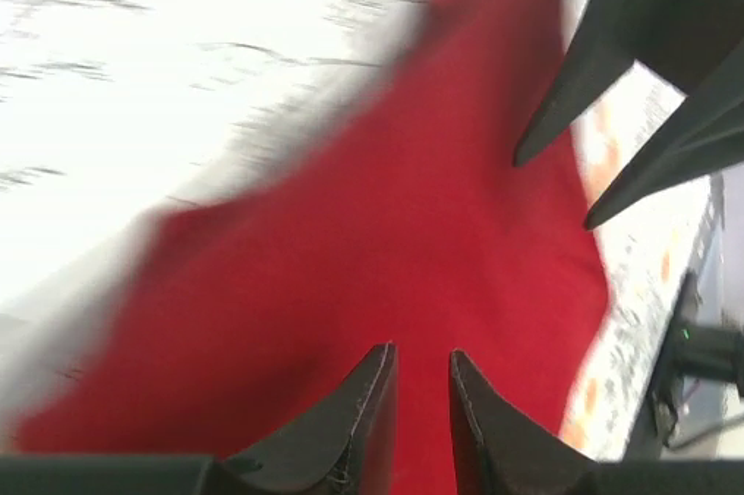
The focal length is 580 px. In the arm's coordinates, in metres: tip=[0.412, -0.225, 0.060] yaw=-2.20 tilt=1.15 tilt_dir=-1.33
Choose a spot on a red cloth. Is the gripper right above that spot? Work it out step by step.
Red cloth: at (407, 236)
Spot straight below the gripper: (332, 344)
Error right in the image ≈ 0.038 m
Error up in the image ≈ 0.030 m
Image right, in the arm's axes = (cos(yaw), sin(yaw)) = (cos(-2.20), sin(-2.20)) = (-0.589, -0.808)
Image up, in the arm's axes = (-sin(yaw), cos(yaw)) = (0.808, -0.589)
Move = error right × image right + error up × image up = 0.038 × (-0.589, -0.808) + 0.030 × (0.808, -0.589) = (0.002, -0.048) m
New position = tip + move = (0.412, -0.225) + (0.002, -0.048) = (0.414, -0.273) m
Length of the move = √(0.002² + (-0.048)²) = 0.048 m
Lined up (within 0.02 m)? 0.048 ≥ 0.02, so no
